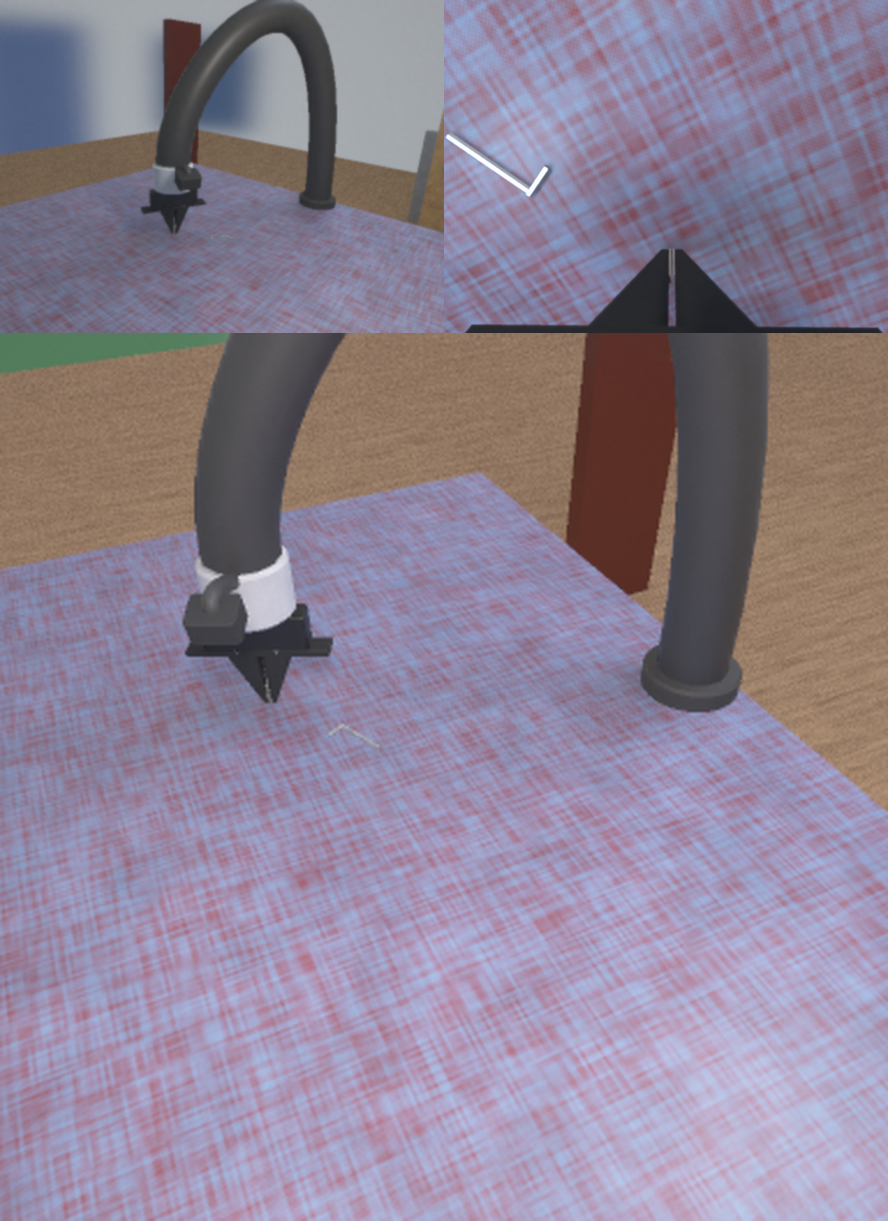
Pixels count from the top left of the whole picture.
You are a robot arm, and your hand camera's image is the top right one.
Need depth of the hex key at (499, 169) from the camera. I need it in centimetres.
From the lens, the hex key at (499, 169) is about 13.4 centimetres away.
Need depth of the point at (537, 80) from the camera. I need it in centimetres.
From the lens, the point at (537, 80) is about 12.5 centimetres away.
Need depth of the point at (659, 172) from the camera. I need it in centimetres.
From the lens, the point at (659, 172) is about 13.4 centimetres away.
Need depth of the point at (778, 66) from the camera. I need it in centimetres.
From the lens, the point at (778, 66) is about 11.9 centimetres away.
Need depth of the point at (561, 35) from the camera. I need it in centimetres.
From the lens, the point at (561, 35) is about 12.0 centimetres away.
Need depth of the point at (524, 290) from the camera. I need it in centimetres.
From the lens, the point at (524, 290) is about 15.5 centimetres away.
